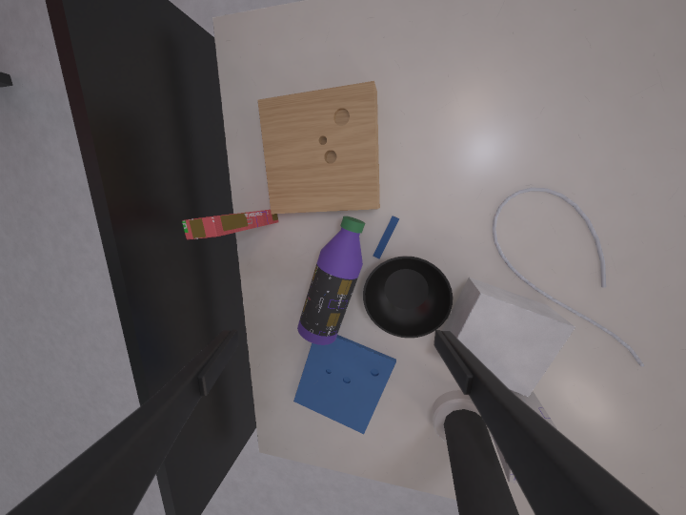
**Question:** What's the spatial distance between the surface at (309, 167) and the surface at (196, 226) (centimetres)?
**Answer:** 15.1 centimetres

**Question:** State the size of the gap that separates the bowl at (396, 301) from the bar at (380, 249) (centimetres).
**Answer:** 1.6 centimetres

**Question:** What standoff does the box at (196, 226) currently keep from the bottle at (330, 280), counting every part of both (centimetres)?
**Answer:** 8.3 centimetres

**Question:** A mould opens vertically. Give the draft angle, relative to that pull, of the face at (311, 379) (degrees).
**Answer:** 90°

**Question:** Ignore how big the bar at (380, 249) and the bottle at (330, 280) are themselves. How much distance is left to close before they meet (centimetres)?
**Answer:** 1.8 centimetres

